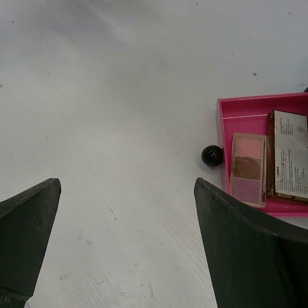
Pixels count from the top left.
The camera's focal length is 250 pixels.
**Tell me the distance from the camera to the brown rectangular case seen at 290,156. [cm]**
Approximately 33.9 cm

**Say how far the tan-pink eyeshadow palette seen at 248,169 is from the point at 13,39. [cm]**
Approximately 53.9 cm

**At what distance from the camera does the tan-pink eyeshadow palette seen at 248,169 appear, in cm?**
Approximately 34.7 cm

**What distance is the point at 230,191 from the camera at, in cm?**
Approximately 32.7 cm

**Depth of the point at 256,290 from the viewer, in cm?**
Approximately 7.7 cm

